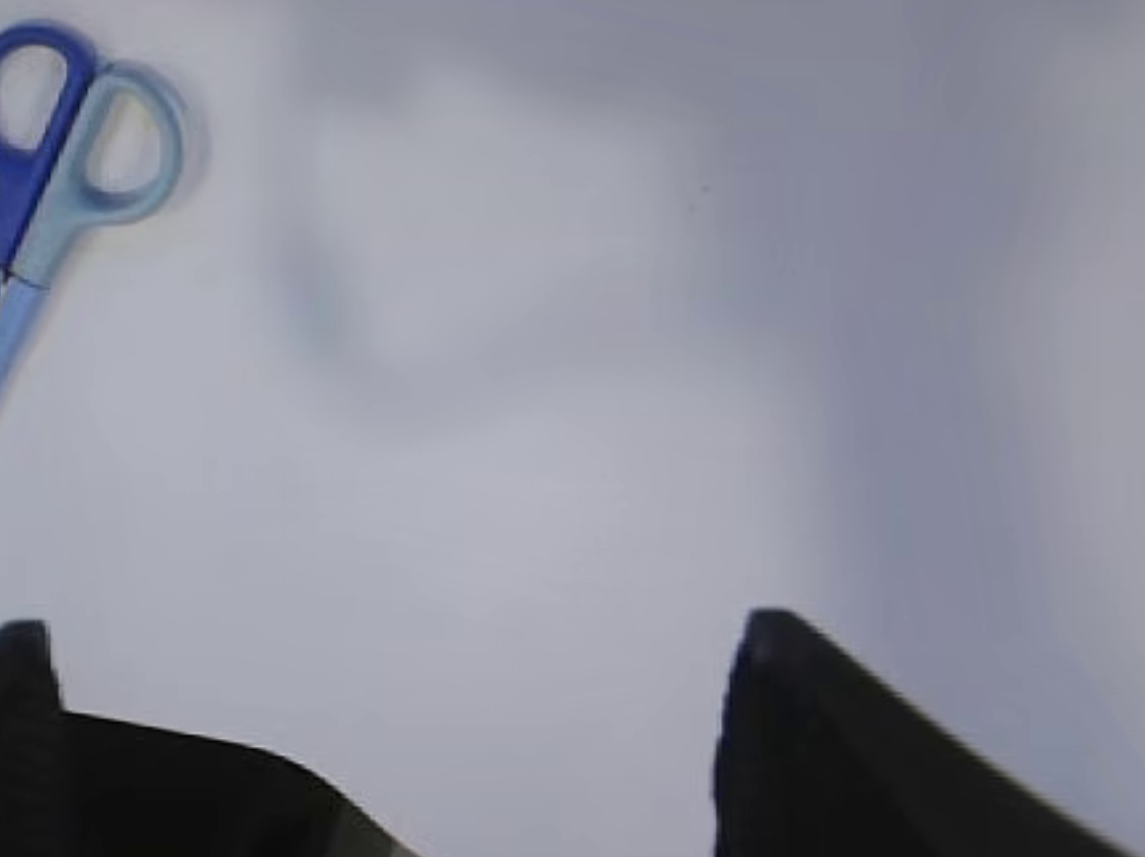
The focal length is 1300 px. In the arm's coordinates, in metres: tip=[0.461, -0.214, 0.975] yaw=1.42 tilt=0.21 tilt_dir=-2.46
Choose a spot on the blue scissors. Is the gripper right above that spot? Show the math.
Blue scissors: at (46, 200)
Going straight down, the gripper lands at: (494, 269)
Offset right in the image ~ -0.101 m
Offset up in the image ~ 0.013 m
Image right, in the arm's axes = (cos(yaw), sin(yaw)) = (cos(1.42), sin(1.42)) = (0.150, 0.989)
Image up, in the arm's axes = (-sin(yaw), cos(yaw)) = (-0.989, 0.150)
Move = offset right * image right + offset up * image up = -0.101 * (0.150, 0.989) + 0.013 * (-0.989, 0.150) = (-0.028, -0.098) m
Target = tip + move = (0.461, -0.214) + (-0.028, -0.098) = (0.433, -0.312) m
Distance to move = sqrt((-0.028)**2 + (-0.098)**2) = 0.102 m
Lined up (within 0.02 m)? 0.102 >= 0.02, so no
